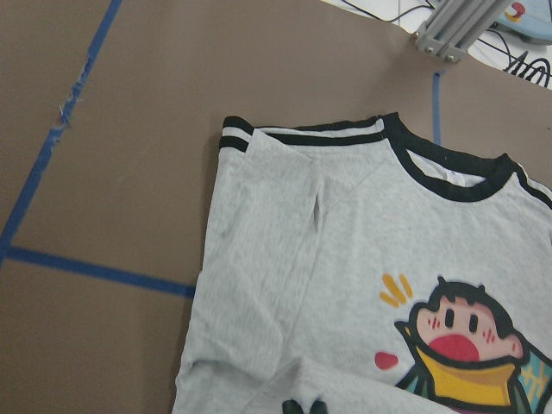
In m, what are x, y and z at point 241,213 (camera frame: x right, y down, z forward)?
(-0.034, 0.004, 0.380)

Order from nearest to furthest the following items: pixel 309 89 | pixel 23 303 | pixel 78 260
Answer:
pixel 23 303
pixel 78 260
pixel 309 89

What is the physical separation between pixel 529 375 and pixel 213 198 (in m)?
0.359

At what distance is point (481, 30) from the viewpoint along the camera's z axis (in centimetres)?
50.0

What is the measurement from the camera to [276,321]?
348 millimetres

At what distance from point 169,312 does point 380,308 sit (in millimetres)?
194

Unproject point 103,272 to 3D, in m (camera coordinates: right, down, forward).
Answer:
(-0.141, 0.052, 0.327)

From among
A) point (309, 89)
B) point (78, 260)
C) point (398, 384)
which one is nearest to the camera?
point (78, 260)

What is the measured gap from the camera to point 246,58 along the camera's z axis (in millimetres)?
459

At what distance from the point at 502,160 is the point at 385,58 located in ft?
0.652

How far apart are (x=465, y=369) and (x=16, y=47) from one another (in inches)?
20.85

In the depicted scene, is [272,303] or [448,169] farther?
[448,169]

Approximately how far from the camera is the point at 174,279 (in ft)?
1.118

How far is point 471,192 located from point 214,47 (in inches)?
13.46

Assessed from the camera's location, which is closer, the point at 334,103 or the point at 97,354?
the point at 97,354

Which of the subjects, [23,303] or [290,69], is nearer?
[23,303]

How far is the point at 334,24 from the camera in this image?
0.521m

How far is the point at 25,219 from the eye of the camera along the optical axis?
327 mm

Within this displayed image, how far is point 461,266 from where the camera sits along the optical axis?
427mm

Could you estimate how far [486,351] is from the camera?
0.395 m

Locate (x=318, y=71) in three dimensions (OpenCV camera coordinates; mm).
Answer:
(51, -166, 483)

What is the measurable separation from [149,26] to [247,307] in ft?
1.049

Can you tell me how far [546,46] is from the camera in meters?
0.825
